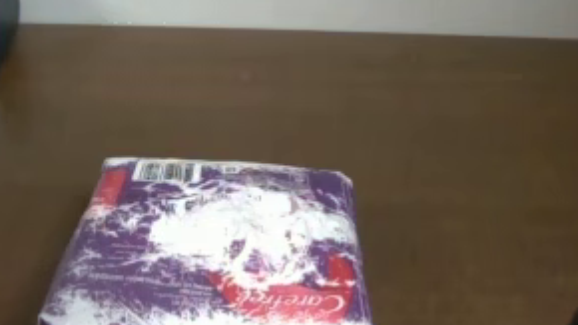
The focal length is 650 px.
Query: For this image, determine the depth of the spot at pixel [74, 56].
Result: The camera is 55.2 centimeters from the spot at pixel [74, 56].
Query: which of the spot at pixel [429, 302] and the spot at pixel [268, 232] does the camera see from farther away
Result: The spot at pixel [429, 302] is further away.
Query: Depth estimate for the spot at pixel [126, 258], please.
Result: I'd estimate 26.6 centimeters.
